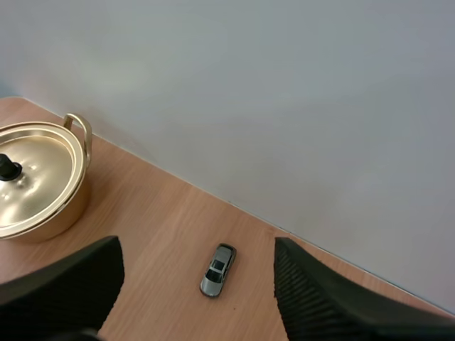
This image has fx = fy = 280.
If you pull the pot at (45, 161) toward the centre of the photo, on which side of it are you, left or right?
right
Would pulling the pot at (45, 161) to the left bring it closer to the centre of the photo?
no
